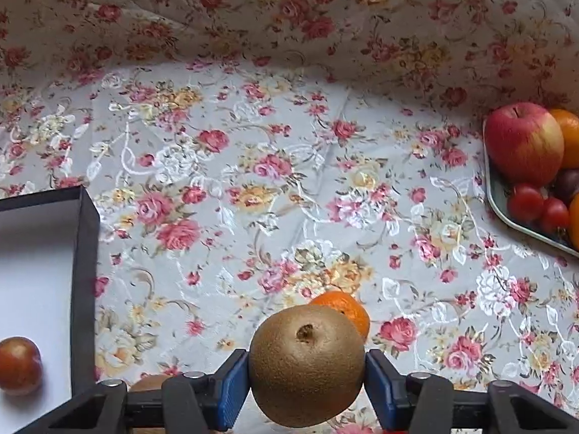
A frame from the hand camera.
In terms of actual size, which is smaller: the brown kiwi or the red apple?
The brown kiwi.
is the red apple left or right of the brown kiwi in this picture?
Right.
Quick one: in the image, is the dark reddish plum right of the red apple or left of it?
Left.
